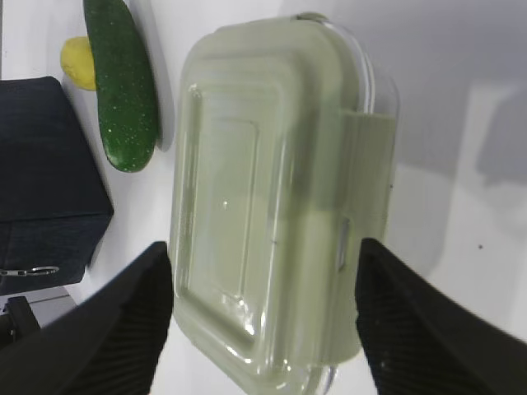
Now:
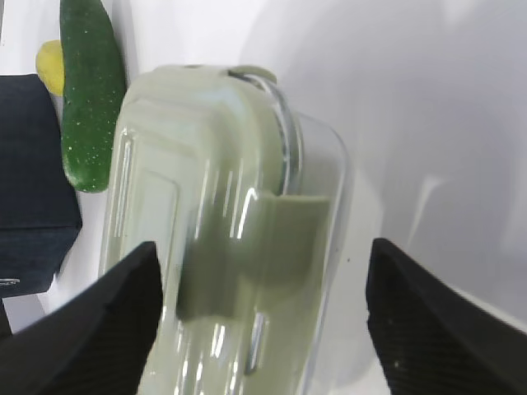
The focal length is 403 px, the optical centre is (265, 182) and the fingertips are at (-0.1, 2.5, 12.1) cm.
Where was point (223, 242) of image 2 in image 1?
[309, 162]
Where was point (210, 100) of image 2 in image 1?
[287, 42]
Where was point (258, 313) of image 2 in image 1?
[346, 215]
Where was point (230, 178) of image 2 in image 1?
[314, 103]
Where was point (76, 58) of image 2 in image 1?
[105, 48]
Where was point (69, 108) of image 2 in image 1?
[104, 94]
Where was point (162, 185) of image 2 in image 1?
[238, 128]
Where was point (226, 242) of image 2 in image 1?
[312, 160]
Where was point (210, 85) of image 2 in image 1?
[284, 30]
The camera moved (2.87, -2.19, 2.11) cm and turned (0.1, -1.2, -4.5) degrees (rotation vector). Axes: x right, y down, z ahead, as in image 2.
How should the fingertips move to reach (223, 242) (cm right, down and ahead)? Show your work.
Match in image 1: (309, 162)
Lens distortion: small
Corrected for the turn = (309, 162) rotated by (-0.1, 1.2, 4.5) degrees = (319, 167)
Parallax in x = 319 - 223 = 96 px
Pixels from centre = 319 - 265 = 54 px
Depth = (focal length * move right - pixels from centre * move ahead) / parallax = (403 * 2.87 - 54 * 2.11) / 96 = (1156.61 - 113.94) / 96 = 1042.67 / 96 = 10.9 cm
Right of the camera = (x - centre x) * depth / focal length = (223 - 265) * 10.9 / 403 = -1.1 cm
Down from the camera = (y - centre y) * depth / focal length = (242 - 182) * 10.9 / 403 = 1.6 cm
From the fingertips = (right, down, depth) - fingertips = (-1.1, 1.6, 10.9) - (-0.1, 2.5, 12.1) = (-1.0, -0.9, -1.2) cm
Between the fingers? maybe
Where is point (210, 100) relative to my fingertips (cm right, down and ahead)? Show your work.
Match in image 1: (287, 42)
Lens distortion: small
Corrected for the turn = (287, 42) rotated by (-0.1, 1.2, 4.5) degrees = (306, 45)
Parallax in x = 306 - 210 = 96 px
Pixels from centre = 306 - 265 = 41 px
Depth = (focal length * move right - pixels from centre * move ahead) / parallax = (403 * 2.87 - 41 * 2.11) / 96 = (1156.61 - 86.51) / 96 = 1070.1 / 96 = 11.1 cm
Right of the camera = (x - centre x) * depth / focal length = (210 - 265) * 11.1 / 403 = -1.5 cm
Down from the camera = (y - centre y) * depth / focal length = (100 - 182) * 11.1 / 403 = -2.3 cm
From the fingertips = (right, down, depth) - fingertips = (-1.5, -2.3, 11.1) - (-0.1, 2.5, 12.1) = (-1.4, -4.8, -1.0) cm
Between the fingers? no
